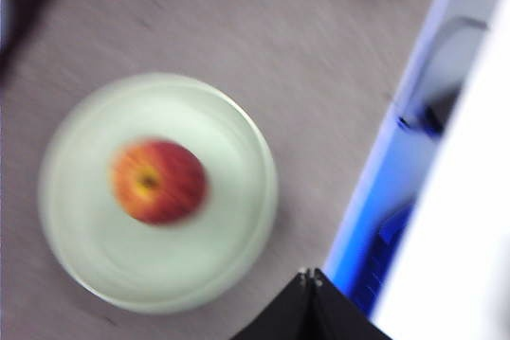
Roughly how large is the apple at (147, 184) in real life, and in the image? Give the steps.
True size ≈ 7.3 cm
Edges: (115, 195), (202, 166)
Apparent size = √((202 - 115)² + (195 - 166)²) = 92 px
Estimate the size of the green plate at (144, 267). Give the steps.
True size ≈ 20.0 cm
Edges: (86, 288), (228, 98)
Apparent size = √((228 - 86)² + (288 - 98)²) = 237 px
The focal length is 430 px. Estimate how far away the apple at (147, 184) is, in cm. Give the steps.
Depth = focal length × true size / apparent size = 430 × 7.3 / 92 = 34.1 cm
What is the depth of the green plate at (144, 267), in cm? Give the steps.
Depth = focal length × true size / apparent size = 430 × 20.0 / 237 = 36.3 cm
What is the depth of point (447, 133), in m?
0.389
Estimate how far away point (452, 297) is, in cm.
35.8
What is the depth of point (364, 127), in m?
0.399
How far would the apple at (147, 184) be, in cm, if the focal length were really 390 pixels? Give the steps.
Depth = focal length × true size / apparent size = 390 × 7.3 / 92 = 30.9 cm
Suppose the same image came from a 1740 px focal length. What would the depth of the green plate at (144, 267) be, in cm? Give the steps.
Depth = focal length × true size / apparent size = 1740 × 20.0 / 237 = 146.8 cm
